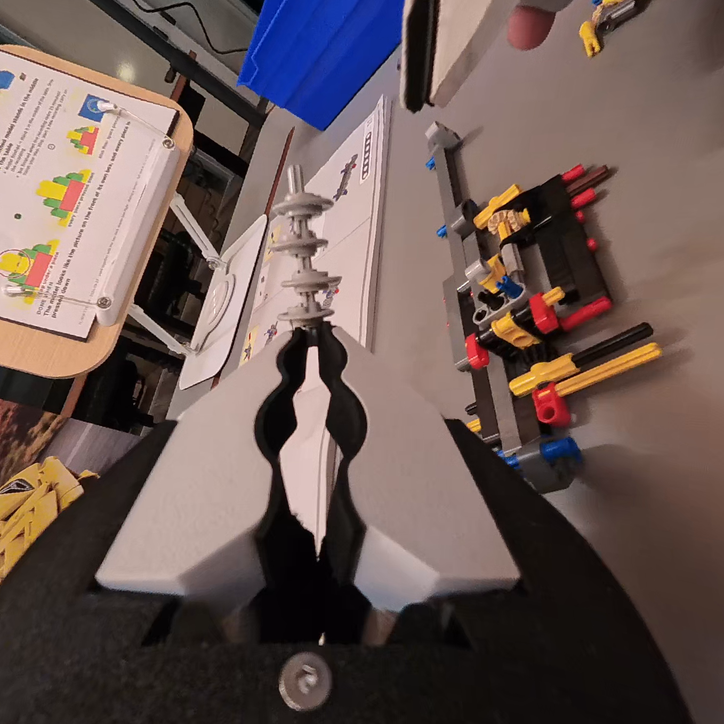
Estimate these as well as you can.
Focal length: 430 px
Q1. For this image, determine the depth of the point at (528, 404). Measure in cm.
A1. About 16.7cm from the camera.

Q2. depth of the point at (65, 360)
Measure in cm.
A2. Its depth is about 37.0cm.

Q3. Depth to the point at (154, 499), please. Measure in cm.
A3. It's about 7.2cm away.

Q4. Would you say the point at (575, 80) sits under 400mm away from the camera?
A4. Yes.

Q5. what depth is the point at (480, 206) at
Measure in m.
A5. That's 0.243m.

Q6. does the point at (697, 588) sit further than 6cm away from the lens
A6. Yes.

